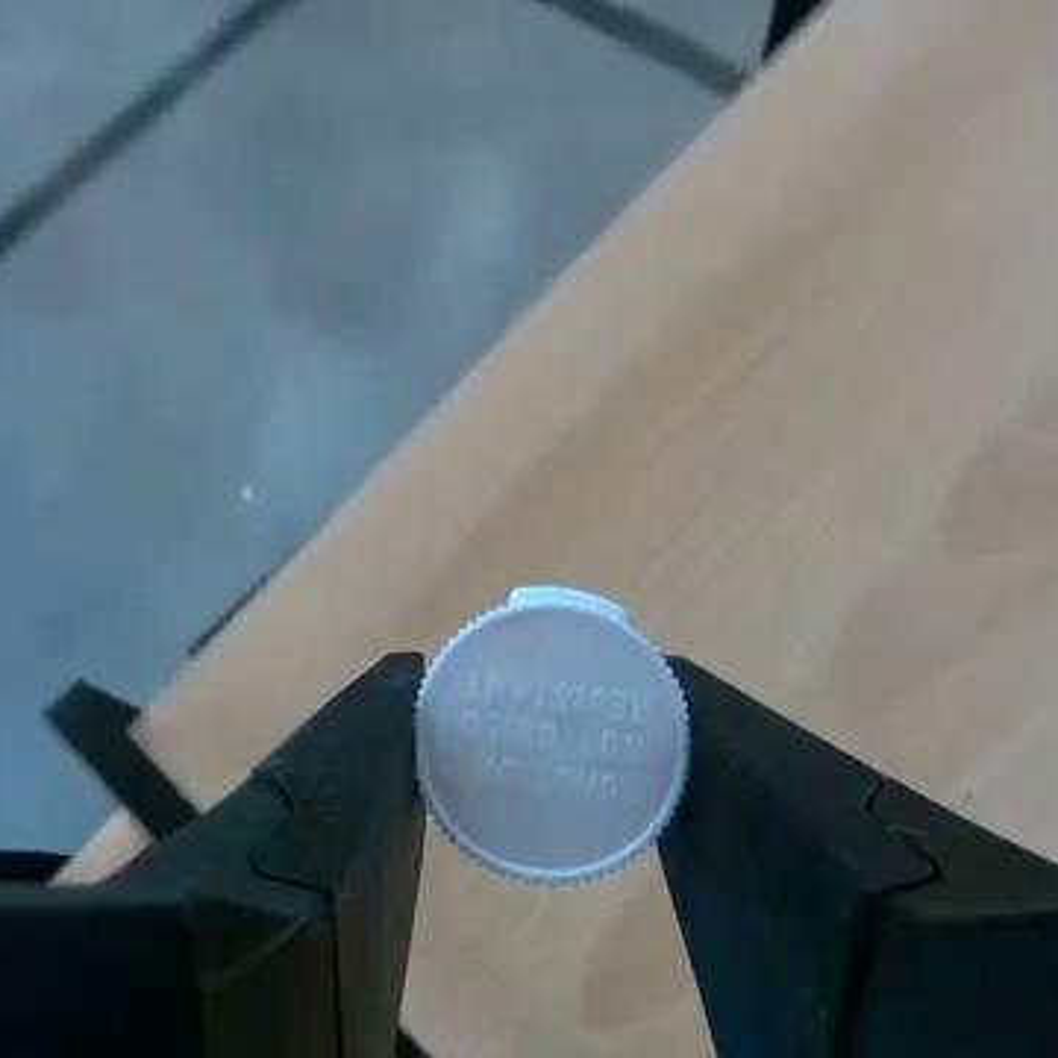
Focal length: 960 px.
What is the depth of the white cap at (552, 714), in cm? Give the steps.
True size ~ 2.8 cm
Edges: (552, 589), (552, 883)
Size in the image = 883 - 589 = 294 px
Depth = focal length * true size / size in the image = 960 * 2.8 / 294 = 9.1 cm
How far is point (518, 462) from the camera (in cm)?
24.8
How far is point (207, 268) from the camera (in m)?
1.566
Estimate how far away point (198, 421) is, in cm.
146.4
